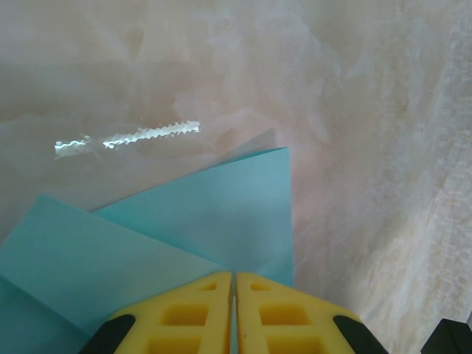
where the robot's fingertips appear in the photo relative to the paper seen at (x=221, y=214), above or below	below
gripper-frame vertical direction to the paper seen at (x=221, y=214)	up
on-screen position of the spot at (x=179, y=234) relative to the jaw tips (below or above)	above
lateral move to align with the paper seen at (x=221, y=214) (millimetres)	4 left
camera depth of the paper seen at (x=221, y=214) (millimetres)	89
